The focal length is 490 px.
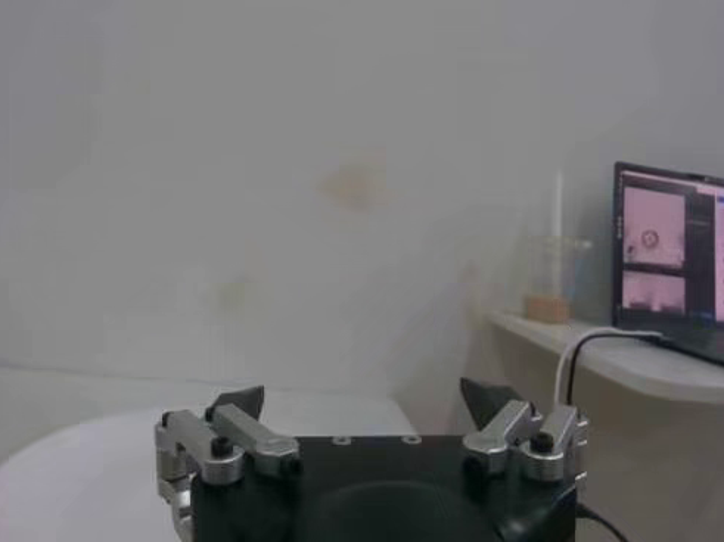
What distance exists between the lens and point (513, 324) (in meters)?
0.69

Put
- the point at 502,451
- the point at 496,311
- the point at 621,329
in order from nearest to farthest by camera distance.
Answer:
the point at 502,451, the point at 621,329, the point at 496,311

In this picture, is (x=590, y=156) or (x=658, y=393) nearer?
(x=658, y=393)

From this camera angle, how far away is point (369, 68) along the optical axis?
0.73 meters

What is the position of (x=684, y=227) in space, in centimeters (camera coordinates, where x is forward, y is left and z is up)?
(76.0, -49.4, 6.6)

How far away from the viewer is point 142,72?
26.57 inches

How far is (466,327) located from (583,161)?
0.33 meters

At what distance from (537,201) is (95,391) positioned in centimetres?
71.4

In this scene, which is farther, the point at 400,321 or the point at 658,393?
the point at 400,321

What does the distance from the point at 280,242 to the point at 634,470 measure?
737 mm

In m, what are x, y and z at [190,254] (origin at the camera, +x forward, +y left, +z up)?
(0.705, 0.252, 0.025)

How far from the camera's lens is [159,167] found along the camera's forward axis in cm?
68.8

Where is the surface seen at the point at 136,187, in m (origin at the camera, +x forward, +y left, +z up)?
(0.685, 0.324, 0.119)

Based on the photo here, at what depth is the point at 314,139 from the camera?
724 mm

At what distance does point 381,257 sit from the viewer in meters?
0.76

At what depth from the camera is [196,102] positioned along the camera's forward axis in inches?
27.15

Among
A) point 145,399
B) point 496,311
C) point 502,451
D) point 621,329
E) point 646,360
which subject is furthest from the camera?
point 496,311

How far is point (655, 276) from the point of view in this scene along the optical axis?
2.409 feet

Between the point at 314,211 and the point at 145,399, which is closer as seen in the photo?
the point at 145,399

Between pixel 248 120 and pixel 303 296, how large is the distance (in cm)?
27.2

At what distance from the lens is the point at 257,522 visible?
0.13 m

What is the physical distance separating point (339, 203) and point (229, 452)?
2.011 ft
